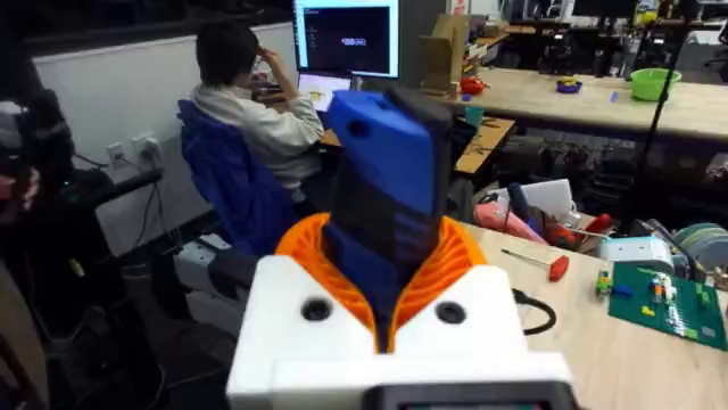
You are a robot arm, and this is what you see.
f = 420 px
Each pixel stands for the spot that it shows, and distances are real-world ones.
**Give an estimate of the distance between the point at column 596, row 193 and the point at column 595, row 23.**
About 3.45 m.

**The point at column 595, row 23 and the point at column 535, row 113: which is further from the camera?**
The point at column 595, row 23.

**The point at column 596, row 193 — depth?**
About 2.44 m.

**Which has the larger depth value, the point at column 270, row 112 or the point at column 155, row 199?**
The point at column 155, row 199.

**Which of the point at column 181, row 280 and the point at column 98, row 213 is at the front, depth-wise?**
The point at column 181, row 280.

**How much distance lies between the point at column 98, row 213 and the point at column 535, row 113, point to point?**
About 2.25 m.

